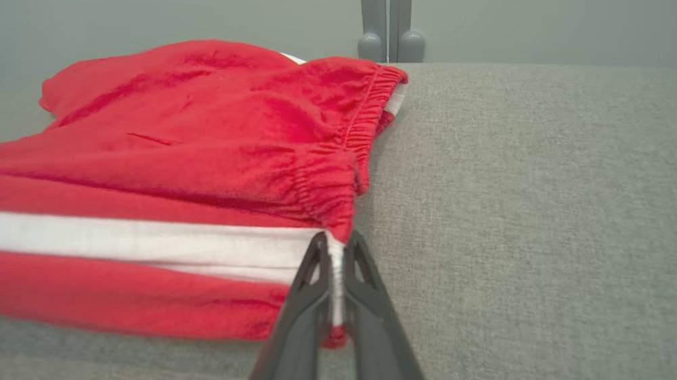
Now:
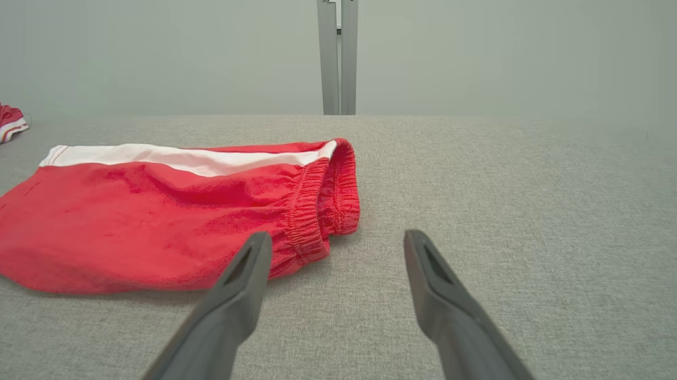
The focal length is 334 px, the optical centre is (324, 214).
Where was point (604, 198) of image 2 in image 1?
out of view
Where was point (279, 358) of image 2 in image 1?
out of view
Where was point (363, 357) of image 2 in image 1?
out of view
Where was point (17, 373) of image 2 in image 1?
out of view
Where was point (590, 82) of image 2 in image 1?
out of view
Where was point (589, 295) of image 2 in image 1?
out of view
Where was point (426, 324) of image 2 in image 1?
on the gripper
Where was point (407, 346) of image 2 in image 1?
out of view
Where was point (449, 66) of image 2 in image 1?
out of view
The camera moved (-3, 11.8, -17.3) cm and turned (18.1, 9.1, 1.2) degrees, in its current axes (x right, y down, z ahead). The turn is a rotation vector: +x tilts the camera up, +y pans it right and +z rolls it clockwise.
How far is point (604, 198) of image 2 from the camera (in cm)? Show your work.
Match in image 1: out of view, so can't triangulate
Depth by eye ≈ 28.6 cm
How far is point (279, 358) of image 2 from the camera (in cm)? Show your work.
Match in image 1: out of view, so can't triangulate
Depth by eye ≈ 18.8 cm
